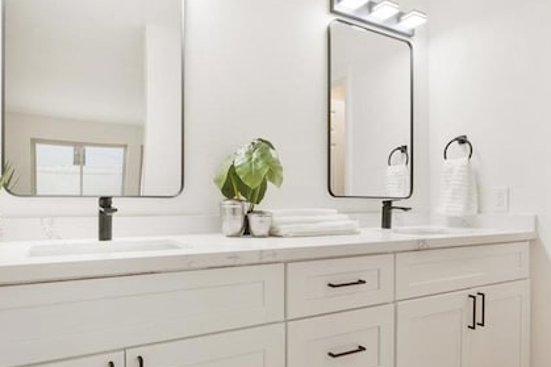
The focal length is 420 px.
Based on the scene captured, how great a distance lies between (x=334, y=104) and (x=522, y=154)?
0.92 m

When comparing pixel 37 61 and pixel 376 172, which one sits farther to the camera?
pixel 376 172

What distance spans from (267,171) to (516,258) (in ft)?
3.97

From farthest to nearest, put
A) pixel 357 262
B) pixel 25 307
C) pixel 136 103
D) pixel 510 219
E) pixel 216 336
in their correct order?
pixel 510 219 → pixel 136 103 → pixel 357 262 → pixel 216 336 → pixel 25 307

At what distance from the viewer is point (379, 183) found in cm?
232

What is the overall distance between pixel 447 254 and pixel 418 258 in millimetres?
172

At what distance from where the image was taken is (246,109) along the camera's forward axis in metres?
1.90

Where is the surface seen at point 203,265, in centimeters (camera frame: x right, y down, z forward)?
(-19, 22, 109)

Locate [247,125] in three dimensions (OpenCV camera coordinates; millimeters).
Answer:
(-126, -258, 1904)

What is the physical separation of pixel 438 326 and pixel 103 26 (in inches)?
67.0

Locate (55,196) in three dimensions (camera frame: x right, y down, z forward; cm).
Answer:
(-79, 5, 148)

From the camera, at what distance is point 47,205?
146 centimetres

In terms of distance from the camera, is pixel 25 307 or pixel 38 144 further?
pixel 38 144

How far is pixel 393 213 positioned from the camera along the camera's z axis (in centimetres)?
239

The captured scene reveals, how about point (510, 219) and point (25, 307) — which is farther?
point (510, 219)

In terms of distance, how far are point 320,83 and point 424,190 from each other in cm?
92

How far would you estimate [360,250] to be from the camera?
4.57 feet

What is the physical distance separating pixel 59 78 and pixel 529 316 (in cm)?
224

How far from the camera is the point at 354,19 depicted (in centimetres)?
227

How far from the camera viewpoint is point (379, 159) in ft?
7.60

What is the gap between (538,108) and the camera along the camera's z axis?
2.01 metres

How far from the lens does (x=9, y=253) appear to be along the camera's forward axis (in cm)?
110

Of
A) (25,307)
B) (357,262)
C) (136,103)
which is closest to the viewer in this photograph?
(25,307)
